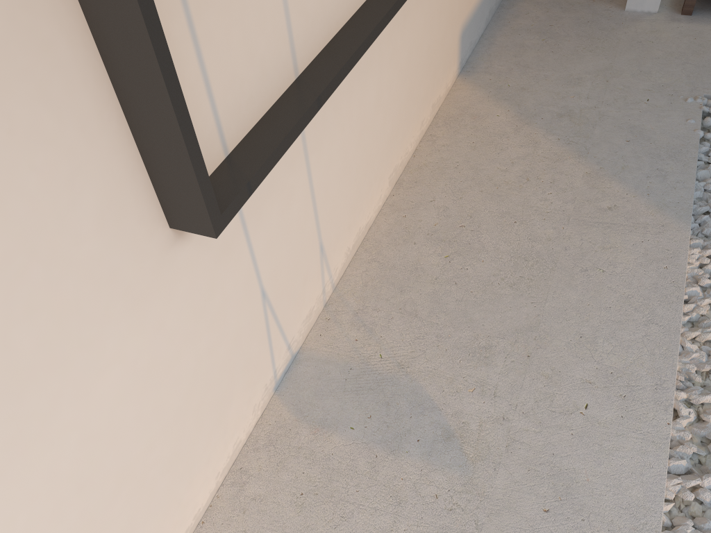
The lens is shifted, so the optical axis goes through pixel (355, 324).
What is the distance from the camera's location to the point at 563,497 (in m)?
1.55

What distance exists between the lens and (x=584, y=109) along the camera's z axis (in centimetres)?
268

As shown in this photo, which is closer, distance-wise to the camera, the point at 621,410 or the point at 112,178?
the point at 112,178

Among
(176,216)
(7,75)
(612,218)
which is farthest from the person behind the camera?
(612,218)

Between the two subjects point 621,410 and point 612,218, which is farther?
point 612,218

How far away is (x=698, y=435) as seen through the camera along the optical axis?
1681 mm

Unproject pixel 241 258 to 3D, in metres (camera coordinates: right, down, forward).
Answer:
(-0.27, -0.16, 1.46)

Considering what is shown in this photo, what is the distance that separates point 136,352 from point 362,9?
3.72 feet

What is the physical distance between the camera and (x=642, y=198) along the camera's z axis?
227 centimetres

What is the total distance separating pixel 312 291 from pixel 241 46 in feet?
2.73

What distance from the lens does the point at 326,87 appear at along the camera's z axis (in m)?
1.42

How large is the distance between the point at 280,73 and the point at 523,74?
1917mm

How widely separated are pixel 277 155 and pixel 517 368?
3.17ft

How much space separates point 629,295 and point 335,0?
1.25 meters

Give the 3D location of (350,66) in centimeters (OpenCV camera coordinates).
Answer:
(-1, -64, 152)

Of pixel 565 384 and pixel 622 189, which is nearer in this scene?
pixel 565 384

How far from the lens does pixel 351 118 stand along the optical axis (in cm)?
187

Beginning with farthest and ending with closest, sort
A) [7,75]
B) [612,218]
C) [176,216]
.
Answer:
[612,218] > [176,216] > [7,75]

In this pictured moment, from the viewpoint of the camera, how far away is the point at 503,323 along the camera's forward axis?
6.34ft

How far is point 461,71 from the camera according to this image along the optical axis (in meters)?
2.99

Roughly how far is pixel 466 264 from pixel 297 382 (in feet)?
2.39

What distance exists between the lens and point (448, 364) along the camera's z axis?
6.06 ft

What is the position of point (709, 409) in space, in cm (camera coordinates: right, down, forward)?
(100, 24, 173)
